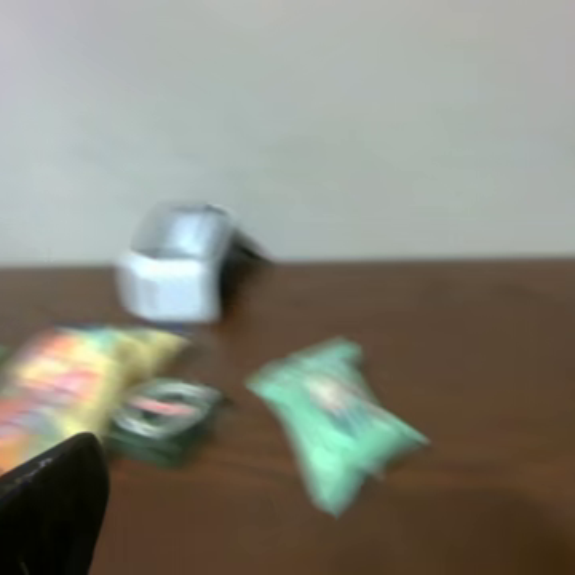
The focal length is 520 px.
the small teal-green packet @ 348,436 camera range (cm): 32.5
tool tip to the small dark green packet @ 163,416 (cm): 30.7
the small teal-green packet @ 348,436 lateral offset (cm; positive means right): -0.6
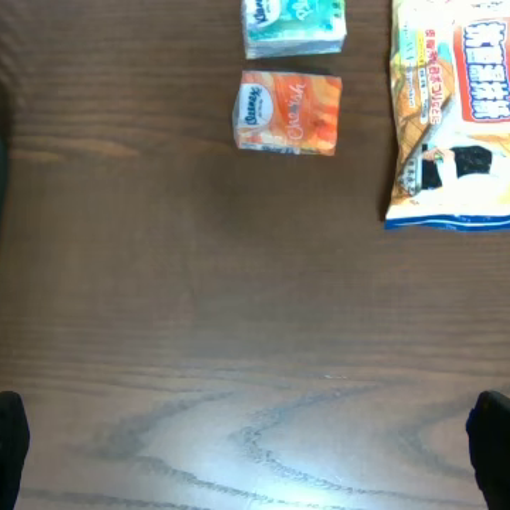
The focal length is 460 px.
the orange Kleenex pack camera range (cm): 32.5
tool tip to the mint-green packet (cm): 30.9
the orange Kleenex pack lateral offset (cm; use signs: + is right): +3.2
